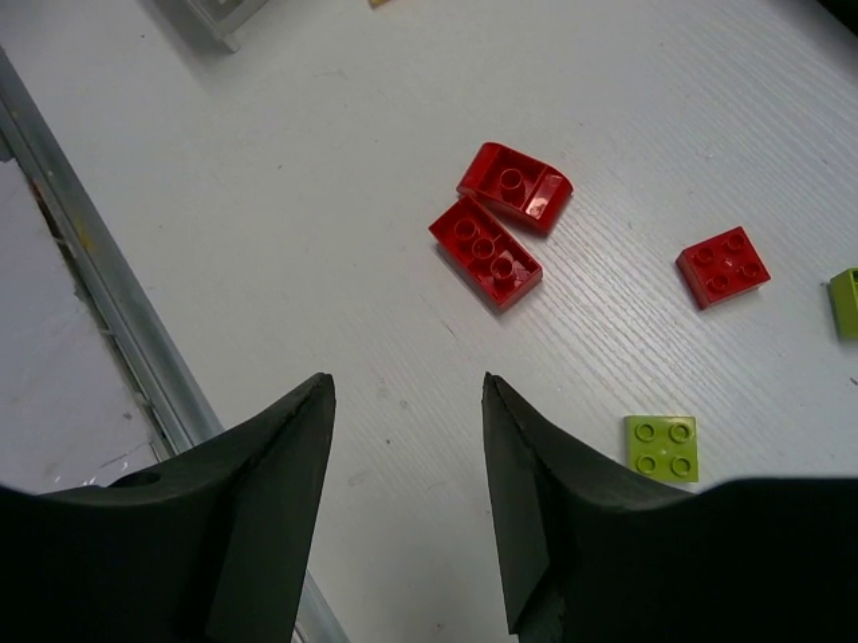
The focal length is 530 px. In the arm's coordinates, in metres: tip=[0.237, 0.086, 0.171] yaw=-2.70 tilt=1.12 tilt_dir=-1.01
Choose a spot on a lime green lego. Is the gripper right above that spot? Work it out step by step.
Lime green lego: at (662, 441)
Where the gripper would land: (481, 418)
Offset right in the image ≈ 0.093 m
Offset up in the image ≈ -0.013 m
Image right, in the arm's axes = (cos(yaw), sin(yaw)) = (cos(-2.70), sin(-2.70)) = (-0.904, -0.427)
Image up, in the arm's axes = (-sin(yaw), cos(yaw)) = (0.427, -0.904)
Move = offset right · image right + offset up · image up = 0.093 · (-0.904, -0.427) + (-0.013) · (0.427, -0.904) = (-0.090, -0.028) m
Goal = tip + move = (0.237, 0.086) + (-0.090, -0.028) = (0.147, 0.058) m
Distance to move = √((-0.090)² + (-0.028)²) = 0.094 m
Lined up (within 0.02 m)? 0.094 ≥ 0.02, so no
